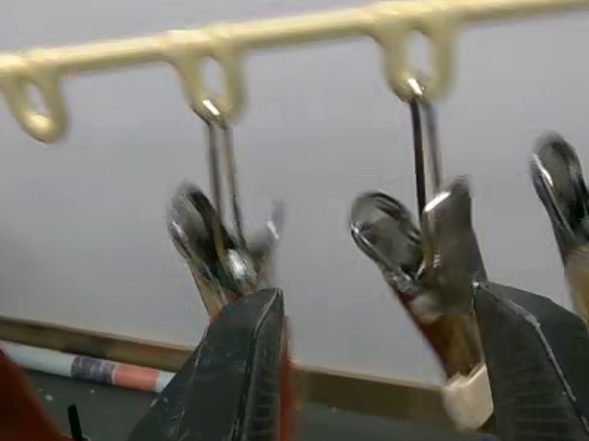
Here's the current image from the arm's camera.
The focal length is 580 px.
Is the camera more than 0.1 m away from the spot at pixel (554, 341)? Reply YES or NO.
NO

